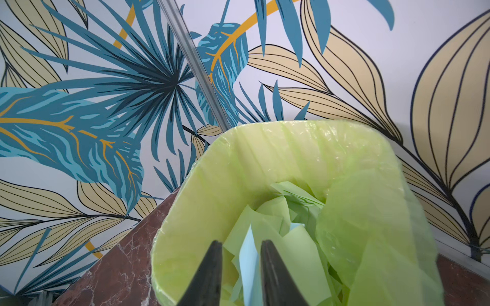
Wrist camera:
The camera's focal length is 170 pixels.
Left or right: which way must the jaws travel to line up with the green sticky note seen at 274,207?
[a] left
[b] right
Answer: b
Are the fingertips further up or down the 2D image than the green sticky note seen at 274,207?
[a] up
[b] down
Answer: b
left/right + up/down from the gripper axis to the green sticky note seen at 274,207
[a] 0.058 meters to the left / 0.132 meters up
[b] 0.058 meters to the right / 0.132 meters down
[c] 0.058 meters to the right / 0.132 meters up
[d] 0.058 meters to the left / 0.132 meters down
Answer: b
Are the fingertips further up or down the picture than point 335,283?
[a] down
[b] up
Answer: b
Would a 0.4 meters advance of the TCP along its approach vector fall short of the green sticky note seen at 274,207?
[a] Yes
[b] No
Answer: b
